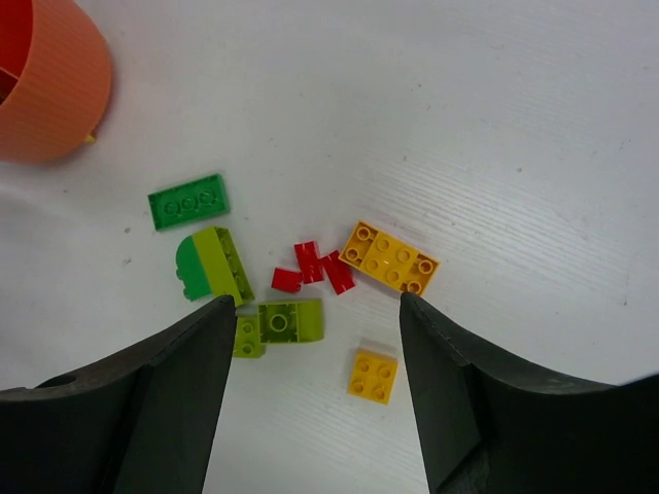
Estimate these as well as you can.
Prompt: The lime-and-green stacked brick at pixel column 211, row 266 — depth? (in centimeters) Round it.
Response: 31

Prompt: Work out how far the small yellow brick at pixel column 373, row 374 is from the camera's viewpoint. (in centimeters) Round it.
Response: 30

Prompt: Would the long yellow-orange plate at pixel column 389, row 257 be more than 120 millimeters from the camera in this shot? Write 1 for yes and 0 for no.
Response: 1

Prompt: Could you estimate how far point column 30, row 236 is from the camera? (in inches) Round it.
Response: 14

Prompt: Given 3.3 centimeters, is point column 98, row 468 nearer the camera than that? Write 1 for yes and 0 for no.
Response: 0

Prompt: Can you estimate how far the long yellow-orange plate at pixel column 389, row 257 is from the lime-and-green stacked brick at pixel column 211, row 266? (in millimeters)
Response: 133

